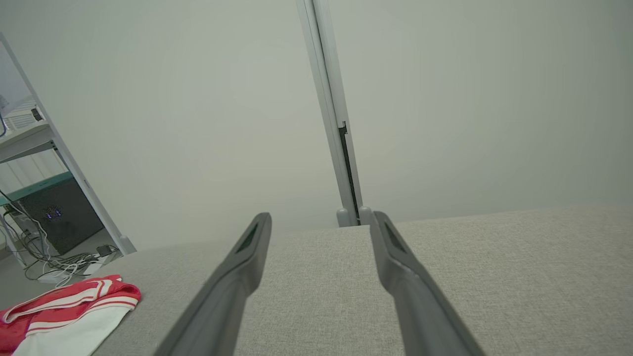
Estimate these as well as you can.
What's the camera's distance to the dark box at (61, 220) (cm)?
172.8 cm
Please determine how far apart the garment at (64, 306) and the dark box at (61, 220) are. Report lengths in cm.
202.2 cm
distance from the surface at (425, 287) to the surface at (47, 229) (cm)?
247.0 cm
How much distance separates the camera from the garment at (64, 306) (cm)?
35.7 cm
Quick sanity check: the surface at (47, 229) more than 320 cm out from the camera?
no
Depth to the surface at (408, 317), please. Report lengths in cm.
6.9 cm
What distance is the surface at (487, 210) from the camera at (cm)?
67.9 cm
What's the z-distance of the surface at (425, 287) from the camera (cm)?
7.0 cm
